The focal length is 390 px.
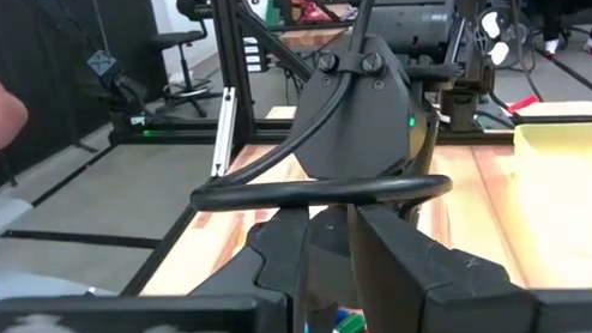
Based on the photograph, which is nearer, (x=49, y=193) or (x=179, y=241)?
(x=179, y=241)

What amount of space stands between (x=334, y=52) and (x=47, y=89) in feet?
10.83

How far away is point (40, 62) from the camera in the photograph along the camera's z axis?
9.141 ft

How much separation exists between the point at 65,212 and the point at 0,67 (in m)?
1.14

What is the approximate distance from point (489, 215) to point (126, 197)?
7.454 ft

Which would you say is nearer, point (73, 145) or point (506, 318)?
point (506, 318)

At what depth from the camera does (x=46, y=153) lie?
9.568ft

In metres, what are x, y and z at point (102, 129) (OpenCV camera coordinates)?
(-1.700, -0.323, 3.402)

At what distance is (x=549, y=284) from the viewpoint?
0.36 meters

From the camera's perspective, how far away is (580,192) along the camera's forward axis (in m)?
0.48

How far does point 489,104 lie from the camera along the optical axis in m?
0.63

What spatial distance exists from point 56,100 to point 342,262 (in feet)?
11.03

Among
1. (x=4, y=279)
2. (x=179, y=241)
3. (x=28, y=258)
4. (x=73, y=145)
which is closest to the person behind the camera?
(x=179, y=241)

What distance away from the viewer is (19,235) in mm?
2093

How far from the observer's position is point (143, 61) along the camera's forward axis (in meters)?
3.54

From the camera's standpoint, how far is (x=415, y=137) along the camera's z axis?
0.20m

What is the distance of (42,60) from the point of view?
2.80 meters

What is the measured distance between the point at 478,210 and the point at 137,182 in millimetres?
2377

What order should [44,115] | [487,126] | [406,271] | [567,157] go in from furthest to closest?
[44,115], [487,126], [567,157], [406,271]

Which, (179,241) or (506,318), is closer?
(506,318)

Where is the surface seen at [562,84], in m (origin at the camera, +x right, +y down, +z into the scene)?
(2.197, -0.677, 3.146)

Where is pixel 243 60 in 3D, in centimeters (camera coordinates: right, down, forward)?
(-8.6, -17.6, 63.8)

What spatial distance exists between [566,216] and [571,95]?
3.23m
